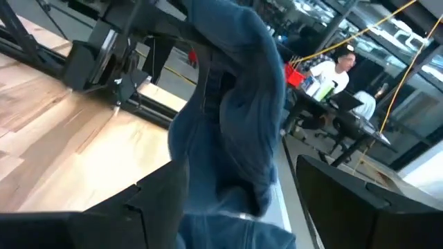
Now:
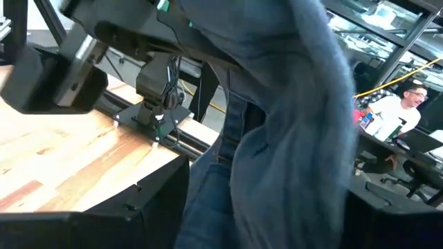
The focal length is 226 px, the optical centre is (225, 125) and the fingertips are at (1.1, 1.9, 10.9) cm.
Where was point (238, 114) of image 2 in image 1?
[216, 79]
